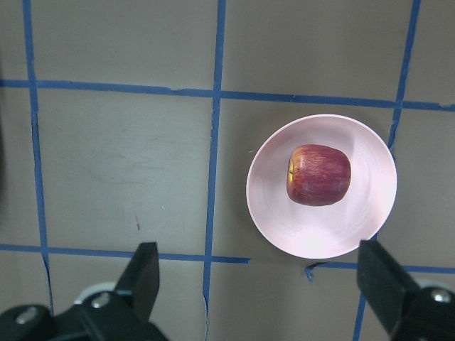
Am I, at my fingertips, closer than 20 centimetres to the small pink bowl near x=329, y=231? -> no
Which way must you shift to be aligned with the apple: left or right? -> right
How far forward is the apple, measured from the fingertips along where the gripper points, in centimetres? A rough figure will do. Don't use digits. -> twenty-two centimetres
